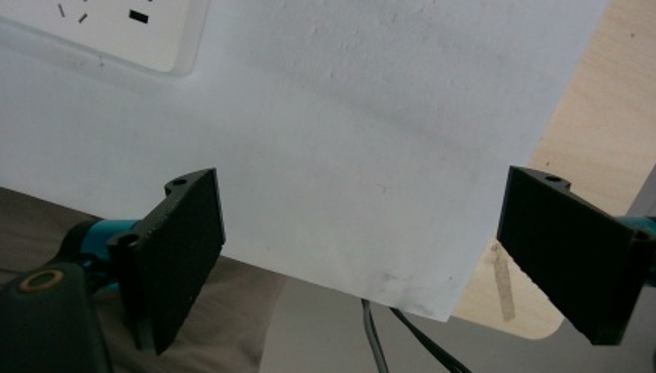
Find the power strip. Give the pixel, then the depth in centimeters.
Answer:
(120, 28), 21.7 centimeters

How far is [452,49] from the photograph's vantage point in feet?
0.815

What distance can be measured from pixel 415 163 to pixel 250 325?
1.117ft

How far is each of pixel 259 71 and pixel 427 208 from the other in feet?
0.559

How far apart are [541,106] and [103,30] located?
31.5cm

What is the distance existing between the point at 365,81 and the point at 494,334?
1.124 metres

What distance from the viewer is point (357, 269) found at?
0.291 m

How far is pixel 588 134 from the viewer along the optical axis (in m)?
0.281

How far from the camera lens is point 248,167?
0.269 m

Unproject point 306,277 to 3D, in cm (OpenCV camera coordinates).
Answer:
(-1.9, 7.8, 29.3)

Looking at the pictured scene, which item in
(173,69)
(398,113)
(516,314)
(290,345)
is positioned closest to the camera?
(173,69)

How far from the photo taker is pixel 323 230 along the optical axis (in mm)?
282

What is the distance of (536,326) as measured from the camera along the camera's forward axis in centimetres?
32.6

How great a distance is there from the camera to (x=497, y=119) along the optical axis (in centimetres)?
26.1

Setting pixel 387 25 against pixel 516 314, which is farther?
pixel 516 314

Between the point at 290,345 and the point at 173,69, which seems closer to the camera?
the point at 173,69

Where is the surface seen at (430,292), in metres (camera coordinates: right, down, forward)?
(0.090, 0.092, 0.296)

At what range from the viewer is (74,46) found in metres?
0.246
